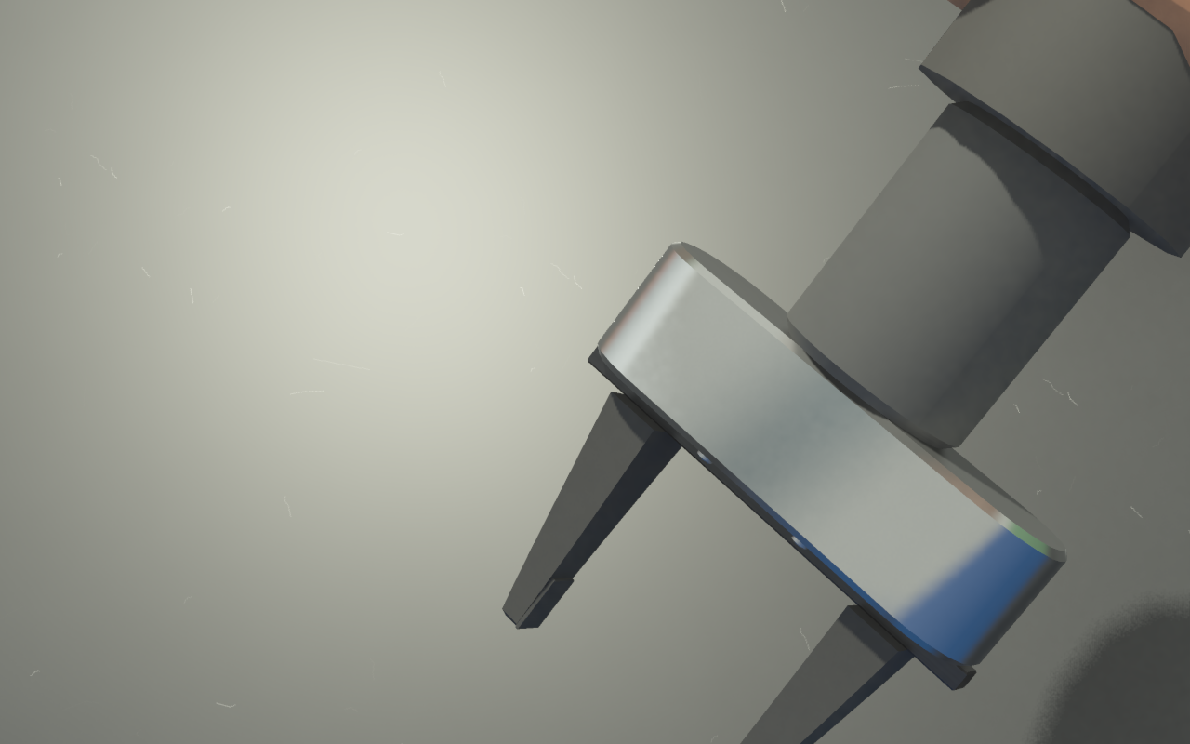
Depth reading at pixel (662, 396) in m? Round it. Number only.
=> 0.42
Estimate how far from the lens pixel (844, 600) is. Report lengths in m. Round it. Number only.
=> 0.61
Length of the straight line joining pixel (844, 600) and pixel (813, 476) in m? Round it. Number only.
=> 0.23
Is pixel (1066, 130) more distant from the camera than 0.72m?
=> No.
